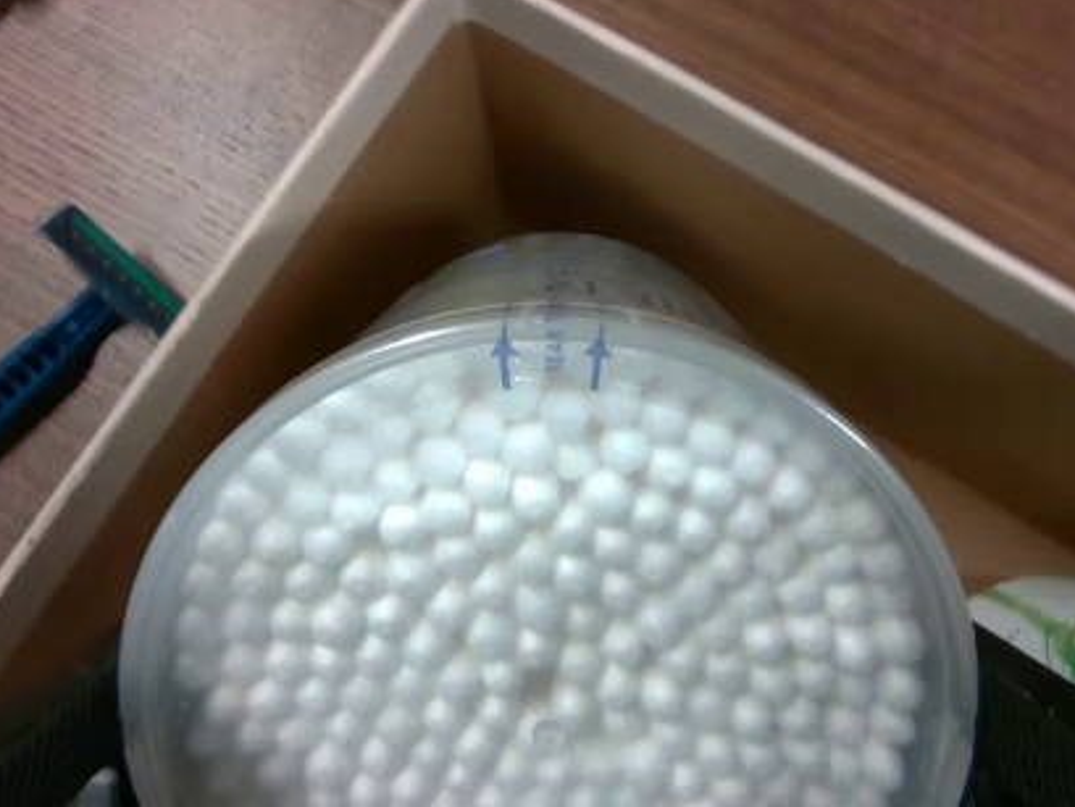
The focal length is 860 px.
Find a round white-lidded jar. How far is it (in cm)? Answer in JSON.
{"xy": [545, 571], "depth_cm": 7.7}
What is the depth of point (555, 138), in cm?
15.3
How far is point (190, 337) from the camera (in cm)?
10.9
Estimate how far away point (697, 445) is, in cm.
7.5
